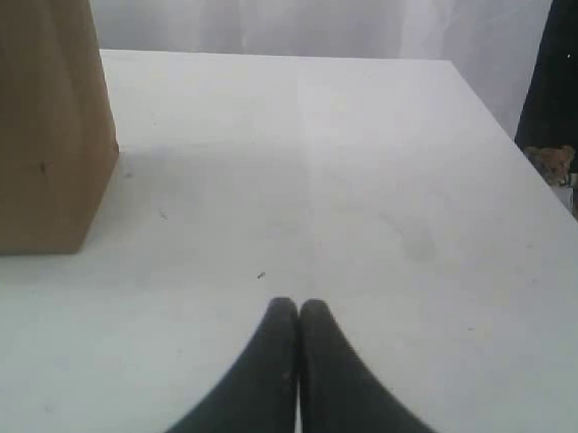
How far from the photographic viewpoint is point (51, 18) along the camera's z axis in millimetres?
318

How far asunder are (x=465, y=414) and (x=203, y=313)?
0.536ft

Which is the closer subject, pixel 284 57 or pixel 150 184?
pixel 150 184

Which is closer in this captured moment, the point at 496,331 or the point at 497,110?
the point at 496,331

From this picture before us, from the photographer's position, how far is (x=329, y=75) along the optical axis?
0.647 m

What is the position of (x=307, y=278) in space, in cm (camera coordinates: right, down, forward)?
(1.3, 4.3, 35.1)

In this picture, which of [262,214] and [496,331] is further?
[262,214]

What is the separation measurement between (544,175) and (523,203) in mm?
1233

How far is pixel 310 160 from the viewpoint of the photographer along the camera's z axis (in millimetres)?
476

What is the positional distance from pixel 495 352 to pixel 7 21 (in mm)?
335

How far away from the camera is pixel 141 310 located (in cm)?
32.3

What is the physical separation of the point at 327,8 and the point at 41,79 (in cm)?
50.1

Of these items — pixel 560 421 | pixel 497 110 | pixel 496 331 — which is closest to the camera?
pixel 560 421

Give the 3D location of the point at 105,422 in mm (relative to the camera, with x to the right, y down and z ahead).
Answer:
(-94, 105, 263)

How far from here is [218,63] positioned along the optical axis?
66.4cm

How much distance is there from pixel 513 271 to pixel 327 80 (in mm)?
360

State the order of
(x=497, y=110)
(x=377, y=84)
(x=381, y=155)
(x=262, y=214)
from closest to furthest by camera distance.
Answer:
(x=262, y=214) < (x=381, y=155) < (x=377, y=84) < (x=497, y=110)

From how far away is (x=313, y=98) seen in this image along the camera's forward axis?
1.931ft

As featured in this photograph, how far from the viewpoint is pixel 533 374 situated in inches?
11.66

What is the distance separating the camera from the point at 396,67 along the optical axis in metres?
0.680

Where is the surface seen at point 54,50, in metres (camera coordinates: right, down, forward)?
(-0.150, -0.106, 0.322)

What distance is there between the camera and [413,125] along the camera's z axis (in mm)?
544

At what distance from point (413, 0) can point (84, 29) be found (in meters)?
0.486
